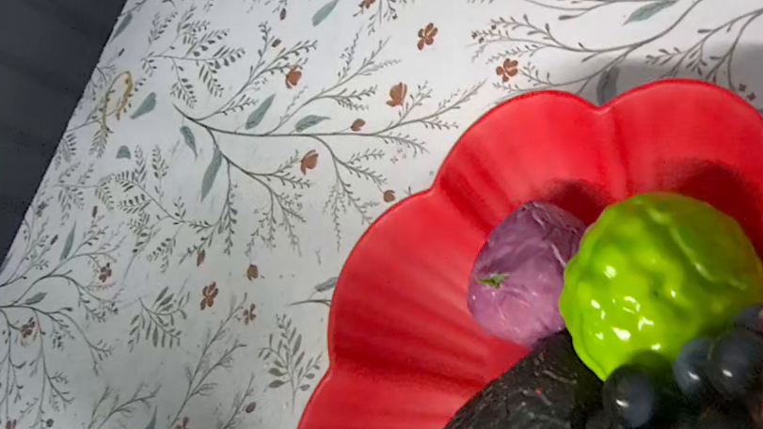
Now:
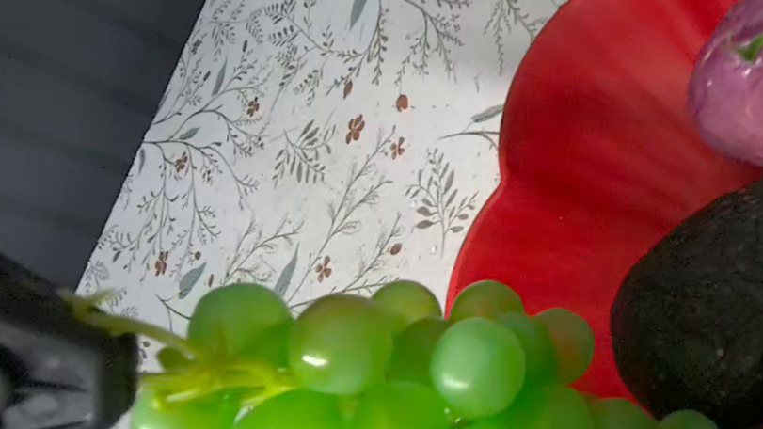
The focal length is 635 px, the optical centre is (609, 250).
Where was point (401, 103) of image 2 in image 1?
[251, 273]
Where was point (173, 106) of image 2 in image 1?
[17, 270]
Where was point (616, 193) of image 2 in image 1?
[427, 361]
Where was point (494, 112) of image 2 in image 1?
[333, 283]
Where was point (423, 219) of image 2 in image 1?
[275, 379]
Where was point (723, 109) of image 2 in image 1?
[485, 313]
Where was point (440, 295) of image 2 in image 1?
out of view
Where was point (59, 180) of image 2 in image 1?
out of view
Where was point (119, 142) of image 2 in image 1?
out of view
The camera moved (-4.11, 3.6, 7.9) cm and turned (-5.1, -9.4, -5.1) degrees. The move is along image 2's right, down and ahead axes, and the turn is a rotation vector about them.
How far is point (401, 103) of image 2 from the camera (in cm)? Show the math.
Match in image 1: (251, 273)
Lens distortion: small, but non-square pixels can throw off triangulation
Estimated depth ≈ 35.2 cm
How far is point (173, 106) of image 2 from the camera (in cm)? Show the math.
Match in image 1: (17, 270)
Lens distortion: small, but non-square pixels can throw off triangulation
Estimated depth ≈ 51.7 cm
